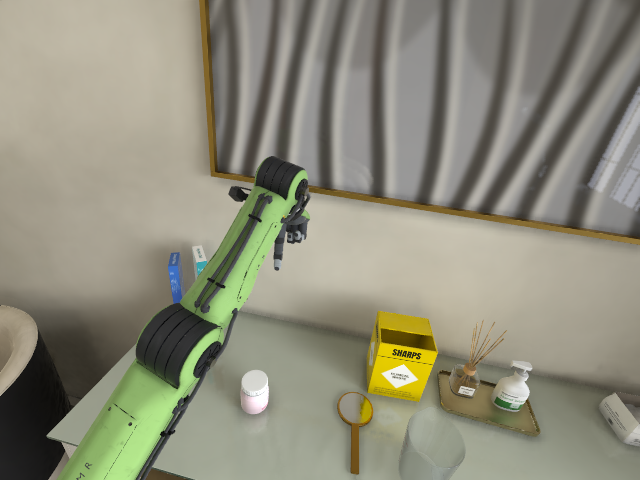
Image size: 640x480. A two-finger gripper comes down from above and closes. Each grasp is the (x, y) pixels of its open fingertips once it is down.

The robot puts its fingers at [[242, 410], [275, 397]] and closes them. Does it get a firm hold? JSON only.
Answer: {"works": false, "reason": "slips"}

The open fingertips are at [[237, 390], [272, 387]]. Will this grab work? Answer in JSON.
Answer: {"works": true}

